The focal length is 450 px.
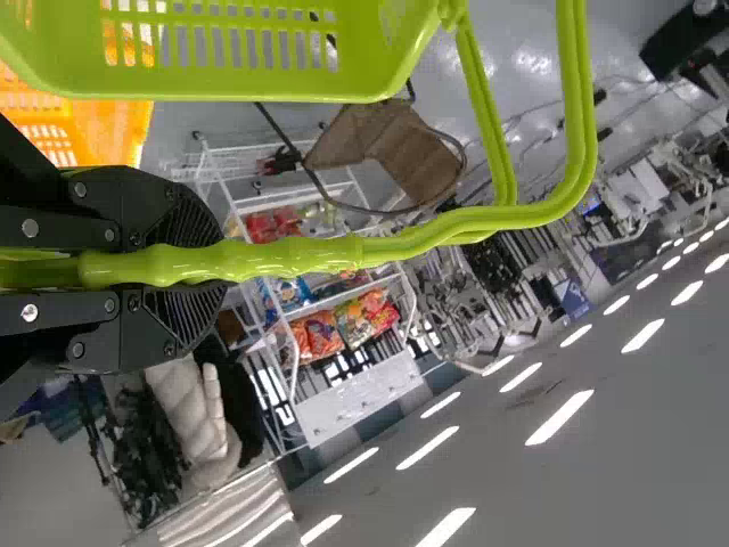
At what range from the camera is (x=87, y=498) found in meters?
3.793

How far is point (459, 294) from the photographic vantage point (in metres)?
3.866

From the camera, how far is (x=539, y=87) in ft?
10.875

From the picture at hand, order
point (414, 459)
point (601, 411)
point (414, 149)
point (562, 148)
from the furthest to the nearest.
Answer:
1. point (414, 459)
2. point (562, 148)
3. point (601, 411)
4. point (414, 149)

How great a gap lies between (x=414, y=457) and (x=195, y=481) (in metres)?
3.948

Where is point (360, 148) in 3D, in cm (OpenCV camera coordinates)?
(-1.4, -53.6, 199.2)

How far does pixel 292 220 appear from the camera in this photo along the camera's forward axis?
217.2 cm

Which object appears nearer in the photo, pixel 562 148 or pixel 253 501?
pixel 253 501

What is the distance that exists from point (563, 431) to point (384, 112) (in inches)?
161.41

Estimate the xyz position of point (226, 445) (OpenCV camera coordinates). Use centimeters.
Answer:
(-106.2, 135.9, 343.8)

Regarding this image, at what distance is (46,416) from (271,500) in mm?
2034

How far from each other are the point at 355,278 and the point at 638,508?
2247 millimetres

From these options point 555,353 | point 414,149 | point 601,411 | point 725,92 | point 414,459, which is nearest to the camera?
point 414,149

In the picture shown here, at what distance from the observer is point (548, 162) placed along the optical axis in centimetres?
560.0

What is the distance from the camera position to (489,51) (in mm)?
2537

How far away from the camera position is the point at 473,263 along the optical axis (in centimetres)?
447.0

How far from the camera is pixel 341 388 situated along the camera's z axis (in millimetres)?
2080

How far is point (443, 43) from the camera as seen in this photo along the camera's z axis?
7.418 feet

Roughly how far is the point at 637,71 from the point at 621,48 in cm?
81.4

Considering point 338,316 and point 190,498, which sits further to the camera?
point 190,498

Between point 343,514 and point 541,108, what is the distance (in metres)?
5.291

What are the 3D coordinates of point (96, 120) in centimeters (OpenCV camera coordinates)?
(-38.9, -21.7, 64.5)

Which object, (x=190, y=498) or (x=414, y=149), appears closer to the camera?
(x=414, y=149)
